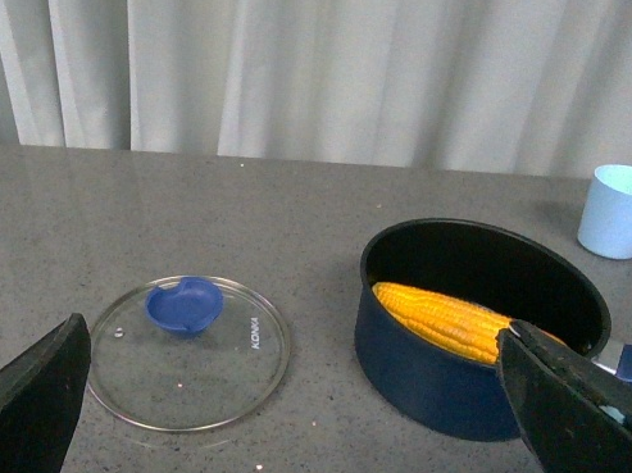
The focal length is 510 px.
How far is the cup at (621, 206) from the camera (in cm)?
55.4
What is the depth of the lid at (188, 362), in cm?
39.3
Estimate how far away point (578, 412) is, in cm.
7.9
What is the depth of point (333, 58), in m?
0.650
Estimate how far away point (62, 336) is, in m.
0.090
